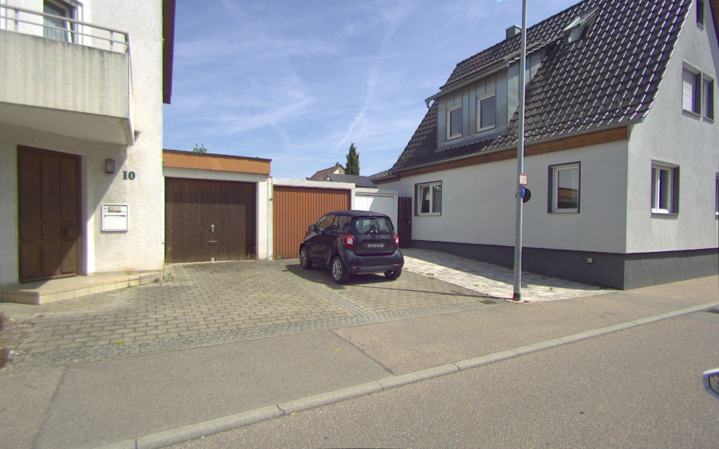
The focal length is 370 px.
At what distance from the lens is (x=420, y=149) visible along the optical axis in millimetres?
15969

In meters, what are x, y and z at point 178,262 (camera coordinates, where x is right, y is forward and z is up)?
(-4.62, 9.26, -0.86)

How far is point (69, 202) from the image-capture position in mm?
6666

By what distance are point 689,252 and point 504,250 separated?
18.2 ft

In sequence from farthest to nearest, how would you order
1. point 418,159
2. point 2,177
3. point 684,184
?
point 418,159 → point 684,184 → point 2,177

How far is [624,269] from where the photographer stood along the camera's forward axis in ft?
30.2

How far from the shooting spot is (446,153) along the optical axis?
14106 mm

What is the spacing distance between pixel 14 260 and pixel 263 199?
19.3 ft

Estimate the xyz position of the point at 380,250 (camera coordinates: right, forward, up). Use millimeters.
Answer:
(417, 8406, -519)

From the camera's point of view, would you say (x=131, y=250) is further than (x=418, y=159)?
No

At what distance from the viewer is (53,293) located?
5559 mm

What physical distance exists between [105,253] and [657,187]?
1419cm

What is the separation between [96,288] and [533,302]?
306 inches

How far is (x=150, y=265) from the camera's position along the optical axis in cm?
743

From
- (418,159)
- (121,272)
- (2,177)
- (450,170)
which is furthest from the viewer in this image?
(418,159)

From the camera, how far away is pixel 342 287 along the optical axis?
7.46 meters

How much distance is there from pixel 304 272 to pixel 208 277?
7.14 feet

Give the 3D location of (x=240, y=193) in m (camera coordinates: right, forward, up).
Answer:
(-3.58, 10.88, 0.95)

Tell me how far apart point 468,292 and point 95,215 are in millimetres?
7428

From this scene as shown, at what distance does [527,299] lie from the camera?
7.04m

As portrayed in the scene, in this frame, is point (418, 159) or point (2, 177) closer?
point (2, 177)

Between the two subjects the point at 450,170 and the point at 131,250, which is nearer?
the point at 131,250

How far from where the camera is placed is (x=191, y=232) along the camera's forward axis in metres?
10.2
